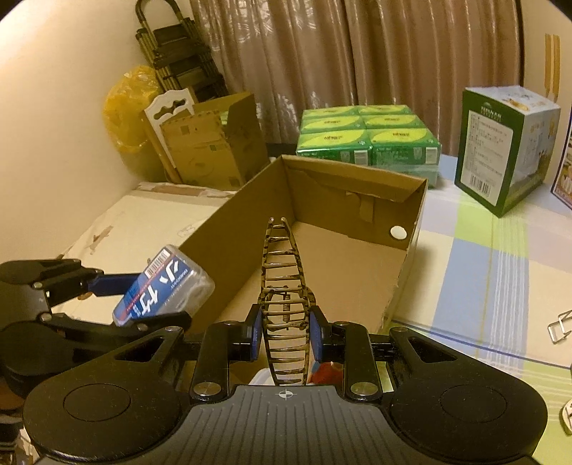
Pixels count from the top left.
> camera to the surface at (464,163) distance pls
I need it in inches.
15.9 inches
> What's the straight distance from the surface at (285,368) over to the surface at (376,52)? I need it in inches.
56.1 inches
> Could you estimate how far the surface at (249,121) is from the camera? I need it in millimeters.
1089 millimeters
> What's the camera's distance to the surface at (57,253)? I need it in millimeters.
1086 millimeters
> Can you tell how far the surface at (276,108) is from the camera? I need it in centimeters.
157.0 centimeters
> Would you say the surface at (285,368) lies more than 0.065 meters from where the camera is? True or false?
True
